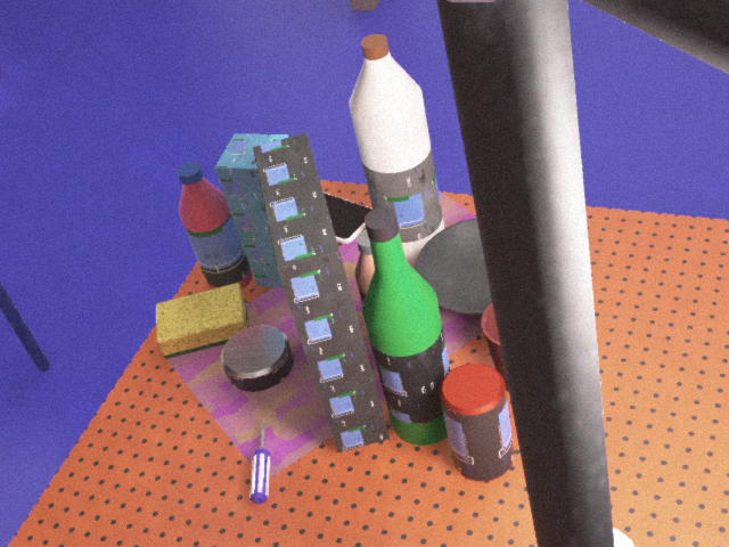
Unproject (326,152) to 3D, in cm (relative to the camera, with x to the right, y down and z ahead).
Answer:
(-9.9, -31.4, 257.2)

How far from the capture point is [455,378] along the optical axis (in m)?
1.00

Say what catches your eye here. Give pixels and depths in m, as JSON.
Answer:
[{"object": "screwdriver", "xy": [260, 472], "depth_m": 1.084}, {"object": "box", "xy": [319, 291], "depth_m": 0.941}, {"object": "bottle", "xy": [395, 146], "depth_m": 1.174}, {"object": "can", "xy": [477, 421], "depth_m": 0.972}]

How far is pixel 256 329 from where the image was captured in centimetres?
122.1

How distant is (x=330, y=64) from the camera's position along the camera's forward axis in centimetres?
287.7

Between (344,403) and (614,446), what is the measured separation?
289 mm

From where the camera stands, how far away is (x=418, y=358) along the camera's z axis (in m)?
1.00

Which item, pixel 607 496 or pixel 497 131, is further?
pixel 607 496

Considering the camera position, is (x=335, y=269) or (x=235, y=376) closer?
(x=335, y=269)

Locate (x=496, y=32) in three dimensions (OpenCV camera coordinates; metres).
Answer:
(0.059, -0.107, 0.443)

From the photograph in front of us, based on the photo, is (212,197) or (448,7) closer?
(448,7)

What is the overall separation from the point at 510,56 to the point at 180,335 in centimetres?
86.2

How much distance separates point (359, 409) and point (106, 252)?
1.52 meters

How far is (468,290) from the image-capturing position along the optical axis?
1249mm

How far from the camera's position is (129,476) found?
1.14 m

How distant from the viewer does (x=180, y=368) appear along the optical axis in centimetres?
124.7

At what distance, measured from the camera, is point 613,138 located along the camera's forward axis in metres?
2.40

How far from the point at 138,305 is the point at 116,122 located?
800 mm
